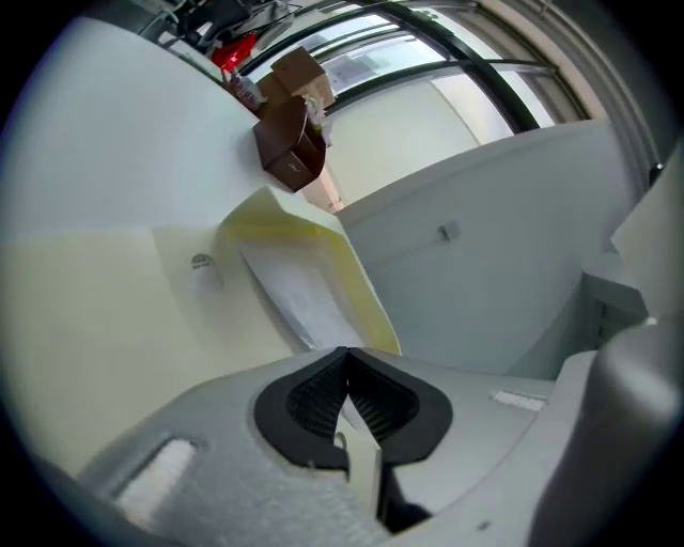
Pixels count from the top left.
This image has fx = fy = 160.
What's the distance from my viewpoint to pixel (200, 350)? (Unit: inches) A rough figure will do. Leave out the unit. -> 3
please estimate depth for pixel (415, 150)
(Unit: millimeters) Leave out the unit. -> 984
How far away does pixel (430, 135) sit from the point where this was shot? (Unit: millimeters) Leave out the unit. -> 931
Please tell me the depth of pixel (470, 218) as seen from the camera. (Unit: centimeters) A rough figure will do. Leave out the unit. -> 73
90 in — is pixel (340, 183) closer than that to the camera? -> Yes
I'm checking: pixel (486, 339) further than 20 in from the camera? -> Yes
